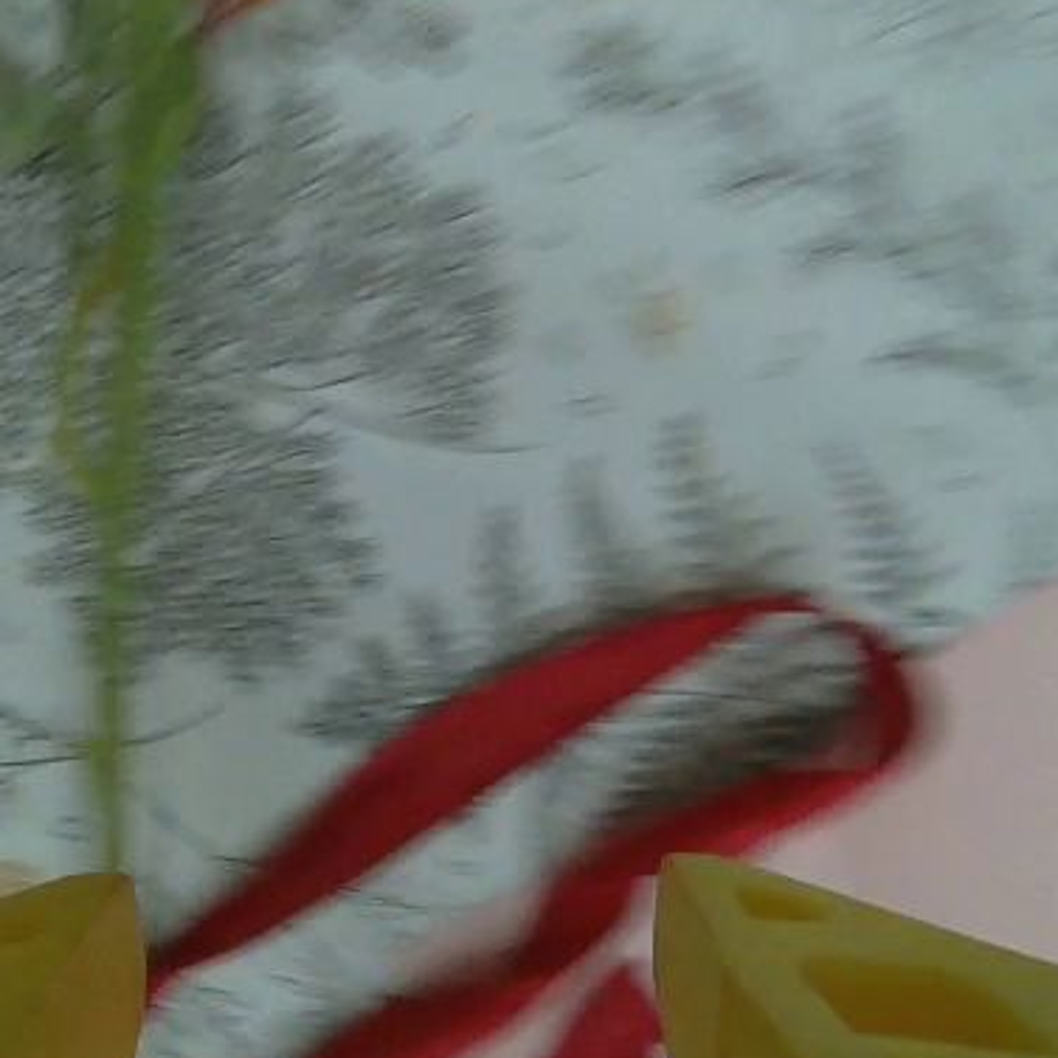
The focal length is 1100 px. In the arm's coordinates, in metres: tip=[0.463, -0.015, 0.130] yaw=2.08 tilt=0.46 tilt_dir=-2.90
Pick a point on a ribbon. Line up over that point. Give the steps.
Ribbon: pixel (474, 763)
Going straight down, the gripper lands at: (312, 704)
Gap right in the picture ≈ 0.029 m
Gap up in the picture ≈ -0.012 m
Picture right, in the arm's axes = (cos(yaw), sin(yaw)) = (cos(2.08), sin(2.08)) = (-0.487, 0.873)
Picture up, in the arm's axes = (-sin(yaw), cos(yaw)) = (-0.873, -0.487)
Move = gap right · picture right + gap up · picture up = 0.029 · (-0.487, 0.873) + (-0.012) · (-0.873, -0.487) = (-0.004, 0.031) m
New position = tip + move = (0.463, -0.015) + (-0.004, 0.031) = (0.459, 0.016) m
Distance to move = √((-0.004)² + 0.031²) = 0.031 m
Lined up before the move (within 0.02 m)? 0.031 ≥ 0.02, so no
